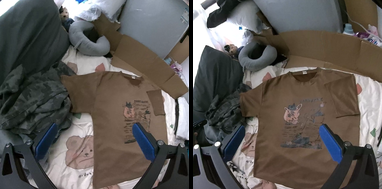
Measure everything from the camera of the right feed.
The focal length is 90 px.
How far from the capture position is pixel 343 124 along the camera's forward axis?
1.059ft

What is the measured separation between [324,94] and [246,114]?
462 millimetres

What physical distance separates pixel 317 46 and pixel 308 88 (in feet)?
0.900

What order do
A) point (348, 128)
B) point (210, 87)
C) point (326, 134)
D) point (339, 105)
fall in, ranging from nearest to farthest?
1. point (326, 134)
2. point (348, 128)
3. point (339, 105)
4. point (210, 87)

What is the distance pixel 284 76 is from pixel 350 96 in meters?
0.398

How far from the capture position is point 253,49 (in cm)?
59.3

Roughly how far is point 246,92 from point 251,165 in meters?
0.485

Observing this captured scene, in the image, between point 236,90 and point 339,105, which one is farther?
point 236,90

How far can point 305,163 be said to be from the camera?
309 millimetres

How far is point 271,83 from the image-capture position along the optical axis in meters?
0.563

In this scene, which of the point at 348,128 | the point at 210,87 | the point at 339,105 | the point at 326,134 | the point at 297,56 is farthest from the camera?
the point at 297,56

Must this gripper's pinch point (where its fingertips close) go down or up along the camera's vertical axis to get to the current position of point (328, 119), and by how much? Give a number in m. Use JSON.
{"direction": "down", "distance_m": 0.067}

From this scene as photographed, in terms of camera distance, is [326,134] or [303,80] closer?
[326,134]

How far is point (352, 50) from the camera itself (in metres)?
0.328

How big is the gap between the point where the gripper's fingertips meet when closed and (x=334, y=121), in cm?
31.8

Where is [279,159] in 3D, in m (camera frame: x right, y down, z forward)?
(-0.035, 0.320, 0.361)

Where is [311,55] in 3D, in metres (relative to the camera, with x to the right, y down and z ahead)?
(0.172, -0.275, 0.572)

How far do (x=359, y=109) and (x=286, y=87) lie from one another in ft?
1.385

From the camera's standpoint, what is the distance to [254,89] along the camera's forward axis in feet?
1.873

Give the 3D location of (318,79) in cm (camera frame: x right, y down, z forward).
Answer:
(17.0, -8.5, 47.2)

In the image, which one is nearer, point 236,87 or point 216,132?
point 216,132

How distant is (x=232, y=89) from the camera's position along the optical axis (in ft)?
1.873

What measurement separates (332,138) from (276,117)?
418 mm

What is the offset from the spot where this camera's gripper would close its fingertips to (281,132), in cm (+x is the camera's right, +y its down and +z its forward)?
(-2.6, 15.1, 29.9)

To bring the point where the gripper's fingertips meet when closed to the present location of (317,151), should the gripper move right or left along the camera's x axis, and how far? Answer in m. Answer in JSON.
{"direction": "right", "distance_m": 0.142}

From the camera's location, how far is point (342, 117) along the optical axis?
0.337 meters

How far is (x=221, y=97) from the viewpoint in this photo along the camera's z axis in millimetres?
525
